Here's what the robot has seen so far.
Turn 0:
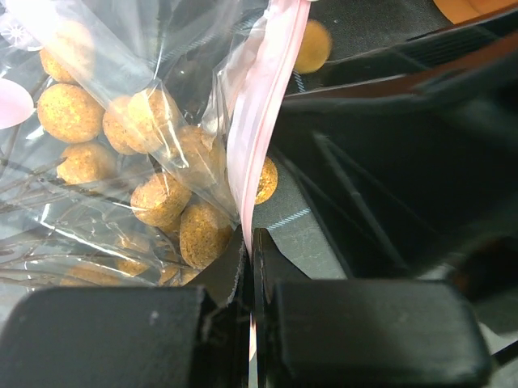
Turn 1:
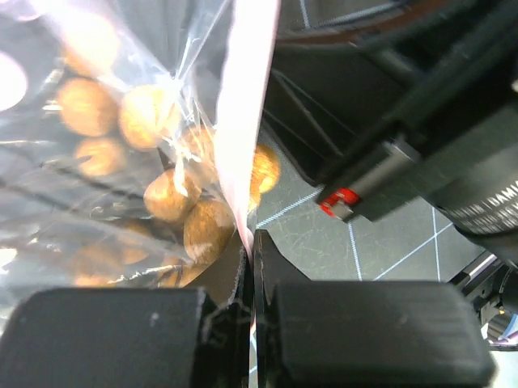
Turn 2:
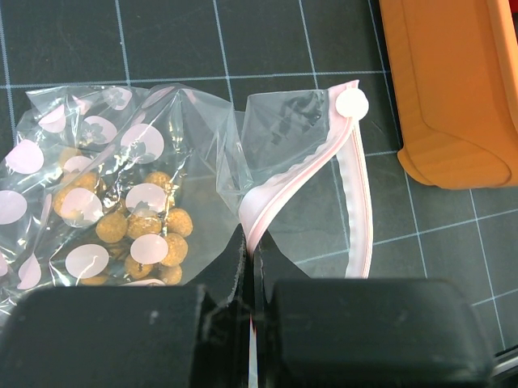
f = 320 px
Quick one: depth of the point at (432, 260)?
about 40.6cm

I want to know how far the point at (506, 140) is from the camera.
about 26.6cm

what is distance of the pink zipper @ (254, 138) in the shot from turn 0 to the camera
about 11.1cm

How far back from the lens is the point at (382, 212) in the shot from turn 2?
about 39.2cm

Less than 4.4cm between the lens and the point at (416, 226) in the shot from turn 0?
no

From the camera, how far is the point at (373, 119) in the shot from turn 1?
about 12.0cm

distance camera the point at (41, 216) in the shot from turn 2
about 29.4cm

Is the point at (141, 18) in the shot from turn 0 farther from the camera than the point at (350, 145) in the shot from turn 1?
yes

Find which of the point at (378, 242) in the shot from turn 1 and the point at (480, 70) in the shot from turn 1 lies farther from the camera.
the point at (378, 242) in the shot from turn 1

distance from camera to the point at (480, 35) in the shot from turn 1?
about 8.1cm

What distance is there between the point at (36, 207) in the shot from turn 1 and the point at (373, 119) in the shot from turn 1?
about 16.2cm

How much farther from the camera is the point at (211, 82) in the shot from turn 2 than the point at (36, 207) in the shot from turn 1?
18.9cm

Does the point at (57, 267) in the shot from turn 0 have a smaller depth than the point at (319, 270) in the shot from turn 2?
yes

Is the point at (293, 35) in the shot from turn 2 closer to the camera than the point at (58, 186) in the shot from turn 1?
no

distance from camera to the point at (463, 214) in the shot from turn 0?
about 7.5cm

